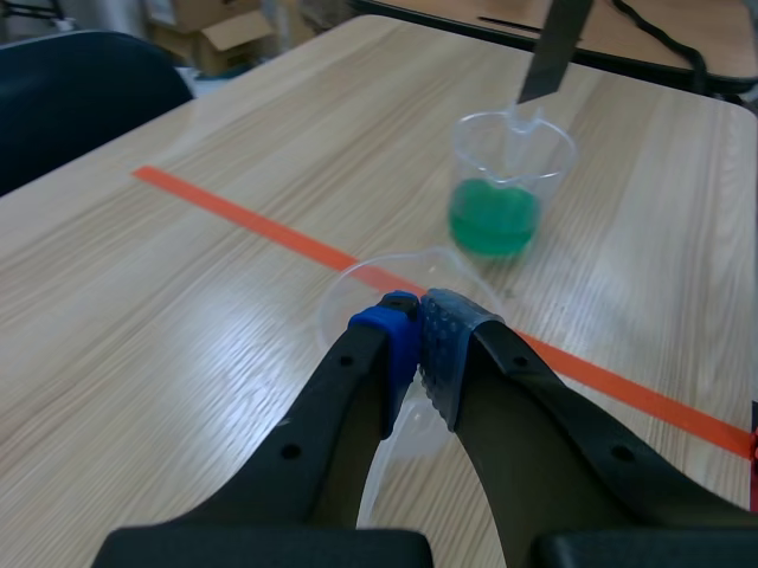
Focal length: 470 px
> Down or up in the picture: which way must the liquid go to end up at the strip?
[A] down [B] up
A
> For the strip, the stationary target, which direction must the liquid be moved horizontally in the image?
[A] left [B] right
B
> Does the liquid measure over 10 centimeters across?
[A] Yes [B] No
B
